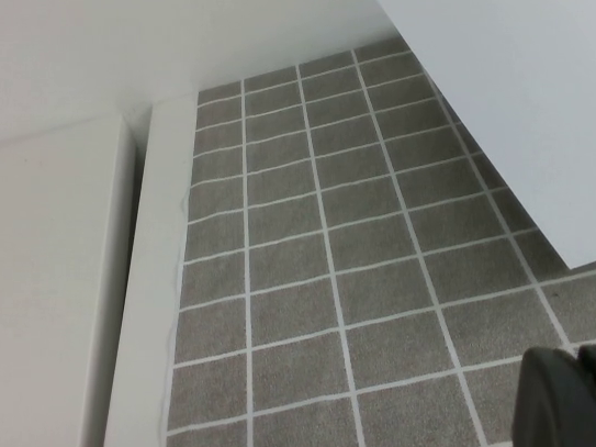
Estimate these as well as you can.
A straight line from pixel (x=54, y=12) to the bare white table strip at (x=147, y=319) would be 27.3 centimetres long.
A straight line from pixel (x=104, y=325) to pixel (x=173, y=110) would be 23.1 centimetres long.
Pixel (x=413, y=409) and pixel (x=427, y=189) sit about 15.1 centimetres from each other.
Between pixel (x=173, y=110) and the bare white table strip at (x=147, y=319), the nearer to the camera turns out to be the bare white table strip at (x=147, y=319).
